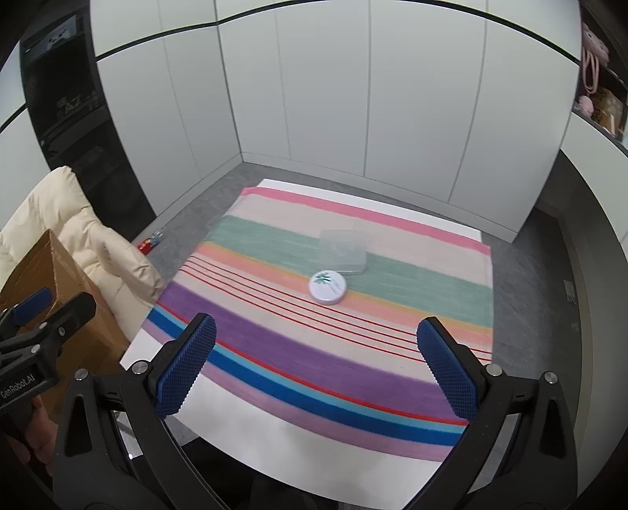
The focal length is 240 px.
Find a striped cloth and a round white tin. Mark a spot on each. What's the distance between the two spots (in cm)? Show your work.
Striped cloth: at (275, 345), depth ≈ 32.2 cm
Round white tin: at (328, 287), depth ≈ 36.4 cm
Difference in the image plane ≈ 11.0 cm
Depth difference = 36.4 - 32.2 = 4.2 cm
Straight-line distance = √(difference in the image plane² + depth difference²) = √(11.0² + 4.2²) = 11.8 cm
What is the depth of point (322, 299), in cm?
35.3
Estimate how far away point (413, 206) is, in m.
1.208
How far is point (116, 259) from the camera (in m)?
0.374
